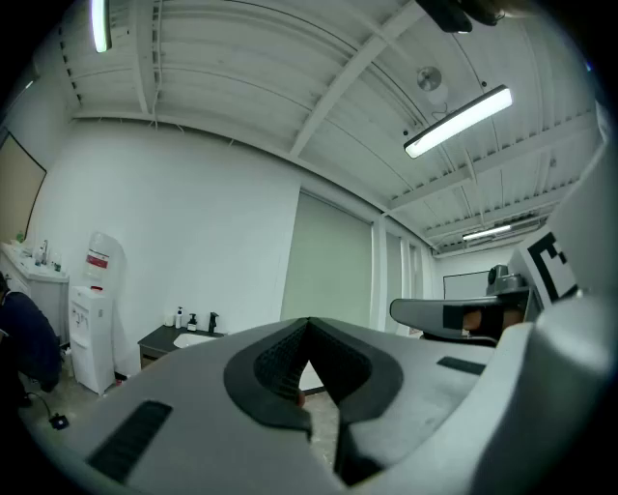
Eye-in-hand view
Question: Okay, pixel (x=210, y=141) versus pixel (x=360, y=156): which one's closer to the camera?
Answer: Pixel (x=210, y=141)

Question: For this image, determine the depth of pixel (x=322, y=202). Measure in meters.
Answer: About 2.00 meters

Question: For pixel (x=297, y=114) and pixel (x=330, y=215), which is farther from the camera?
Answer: Pixel (x=330, y=215)

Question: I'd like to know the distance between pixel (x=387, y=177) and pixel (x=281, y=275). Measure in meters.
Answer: About 1.95 meters

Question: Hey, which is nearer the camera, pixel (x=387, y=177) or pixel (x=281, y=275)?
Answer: Pixel (x=281, y=275)

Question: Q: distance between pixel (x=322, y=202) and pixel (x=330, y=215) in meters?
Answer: About 0.22 meters

